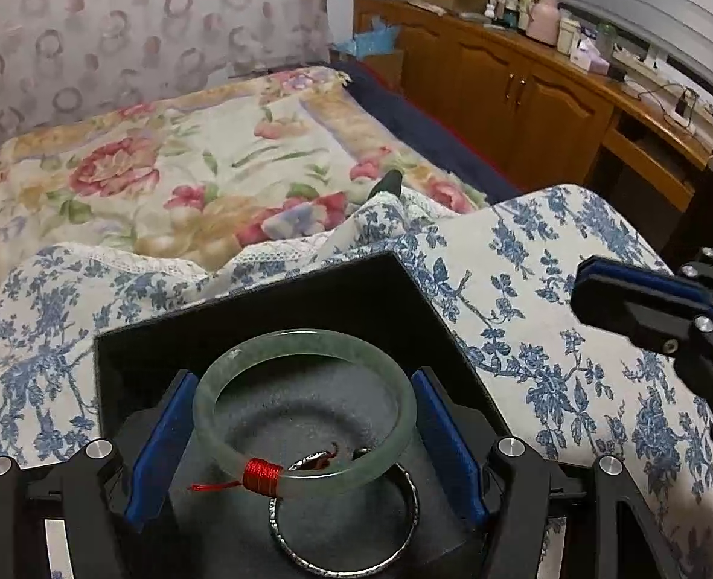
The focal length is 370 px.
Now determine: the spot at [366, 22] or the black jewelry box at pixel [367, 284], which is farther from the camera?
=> That would be the spot at [366, 22].
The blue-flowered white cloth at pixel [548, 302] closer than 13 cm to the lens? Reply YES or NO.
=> NO
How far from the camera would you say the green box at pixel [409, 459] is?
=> I don't see any green box in this image.
